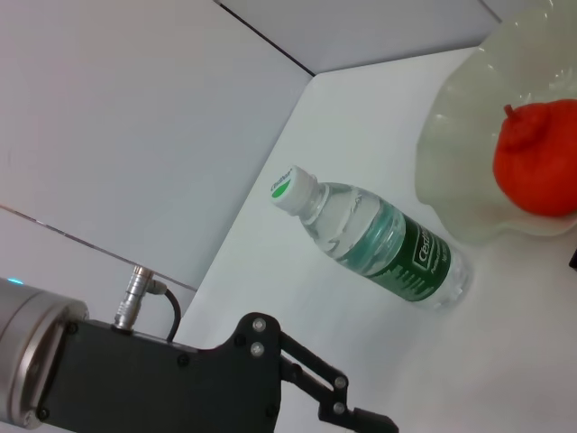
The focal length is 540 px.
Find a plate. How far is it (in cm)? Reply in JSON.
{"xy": [460, 153], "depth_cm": 47.2}
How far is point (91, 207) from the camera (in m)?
0.79
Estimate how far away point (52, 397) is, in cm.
22.1
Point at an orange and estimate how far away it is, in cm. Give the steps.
Location: (540, 158)
Edge pixels: (535, 104), (535, 214)
Span in pixels = 214 - 104 = 110 px
Real span ~ 7.6 cm
Distance from the camera = focal length * real span / span in pixels = 540 * 7.6 / 110 = 37.3 cm
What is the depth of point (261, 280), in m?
0.72
